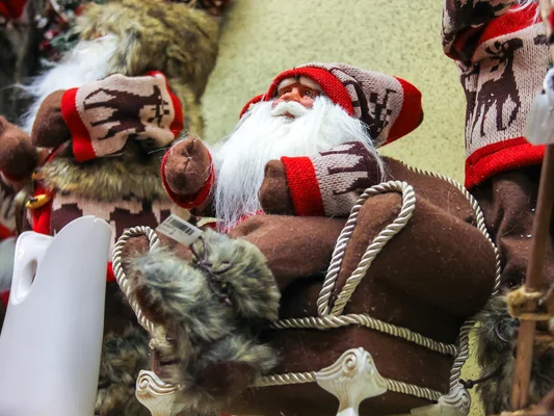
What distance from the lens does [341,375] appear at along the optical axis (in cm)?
71

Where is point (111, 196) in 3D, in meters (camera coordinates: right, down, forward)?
(-0.25, -0.02, 1.19)

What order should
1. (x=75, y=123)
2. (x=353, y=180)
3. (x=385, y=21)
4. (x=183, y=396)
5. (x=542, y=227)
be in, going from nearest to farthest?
1. (x=542, y=227)
2. (x=183, y=396)
3. (x=353, y=180)
4. (x=75, y=123)
5. (x=385, y=21)

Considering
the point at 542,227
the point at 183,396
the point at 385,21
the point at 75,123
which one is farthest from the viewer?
the point at 385,21

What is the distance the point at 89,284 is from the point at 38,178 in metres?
0.32

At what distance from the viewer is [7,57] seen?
1.58 meters

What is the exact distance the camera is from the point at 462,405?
2.66ft

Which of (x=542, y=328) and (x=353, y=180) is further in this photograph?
(x=353, y=180)

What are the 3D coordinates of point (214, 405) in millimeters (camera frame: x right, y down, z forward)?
(-59, 186, 726)

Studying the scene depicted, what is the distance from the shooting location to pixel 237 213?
0.94 m

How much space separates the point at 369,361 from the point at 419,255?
0.11m

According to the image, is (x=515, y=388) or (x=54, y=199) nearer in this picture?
(x=515, y=388)

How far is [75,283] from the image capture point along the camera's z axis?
0.96 metres

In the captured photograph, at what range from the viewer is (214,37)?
4.63ft

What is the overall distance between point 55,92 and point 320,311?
26.3 inches

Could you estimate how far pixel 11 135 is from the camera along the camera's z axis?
125 cm

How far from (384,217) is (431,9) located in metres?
0.70

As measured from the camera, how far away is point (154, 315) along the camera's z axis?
27.9 inches

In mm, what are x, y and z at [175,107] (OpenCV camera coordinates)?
(-164, -162, 1242)

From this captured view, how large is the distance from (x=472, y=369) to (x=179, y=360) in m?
0.57

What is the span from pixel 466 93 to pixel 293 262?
41 cm

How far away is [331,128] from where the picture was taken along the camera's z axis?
937mm

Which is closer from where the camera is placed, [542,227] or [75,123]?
[542,227]
